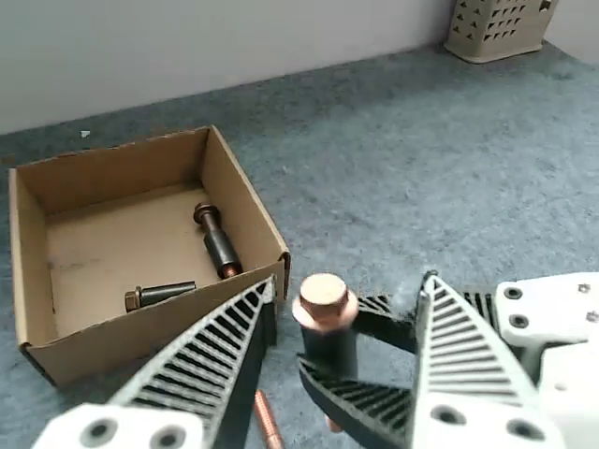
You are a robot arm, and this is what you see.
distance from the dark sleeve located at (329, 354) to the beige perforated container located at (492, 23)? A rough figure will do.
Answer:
Approx. 0.56 metres.
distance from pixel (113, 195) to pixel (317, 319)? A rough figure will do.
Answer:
Approx. 0.28 metres.
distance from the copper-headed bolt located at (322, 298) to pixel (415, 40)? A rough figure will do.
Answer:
Approx. 0.57 metres.
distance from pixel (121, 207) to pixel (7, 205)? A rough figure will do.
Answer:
Approx. 0.09 metres.
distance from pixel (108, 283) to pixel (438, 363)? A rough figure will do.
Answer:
Approx. 0.27 metres.
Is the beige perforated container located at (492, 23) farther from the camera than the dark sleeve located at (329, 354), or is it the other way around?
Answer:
The beige perforated container.
